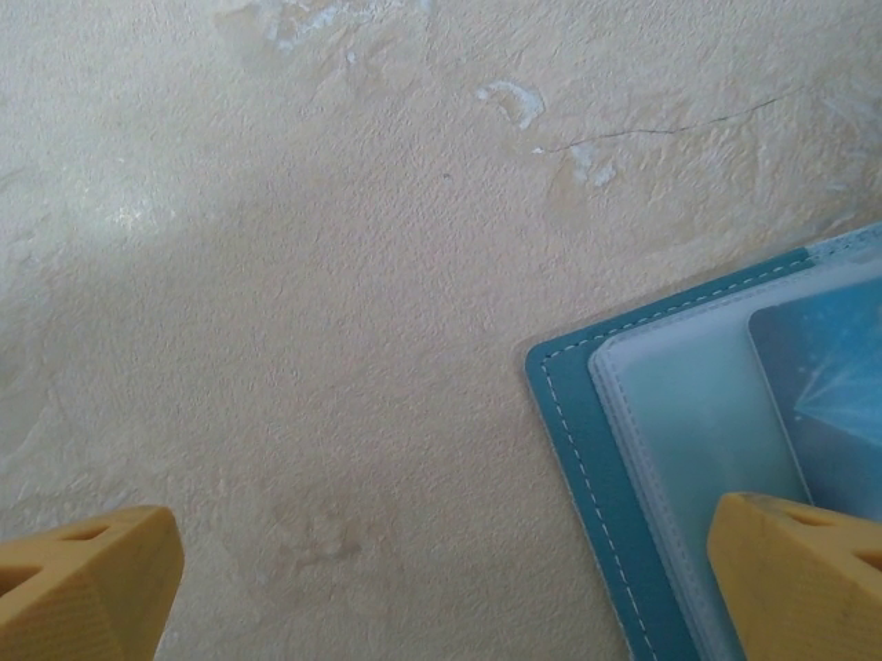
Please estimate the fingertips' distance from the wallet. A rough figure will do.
roughly 2 in
